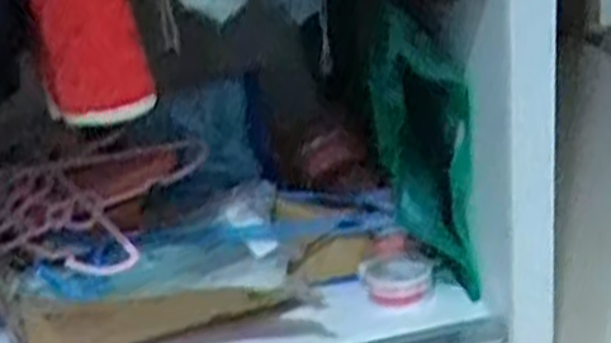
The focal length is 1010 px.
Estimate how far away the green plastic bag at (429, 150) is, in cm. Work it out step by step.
Endpoints: (385, 1), (477, 299)
Actual size ~ 36.6 cm
Size in the image = sqrt((477 - 385)**2 + (299 - 1)**2) = 312 px
Depth = focal length * actual size / size in the image = 1010 * 36.6 / 312 = 118.5 cm
